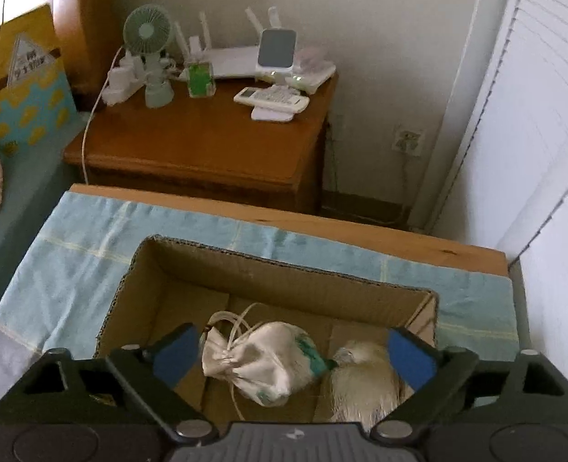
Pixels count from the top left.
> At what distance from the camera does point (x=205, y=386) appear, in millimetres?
243 mm
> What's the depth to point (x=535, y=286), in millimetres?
287 mm
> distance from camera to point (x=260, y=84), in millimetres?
656 mm
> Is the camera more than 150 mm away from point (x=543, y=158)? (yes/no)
Yes
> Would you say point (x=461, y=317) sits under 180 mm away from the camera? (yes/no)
No
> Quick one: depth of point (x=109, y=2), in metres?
0.584 m
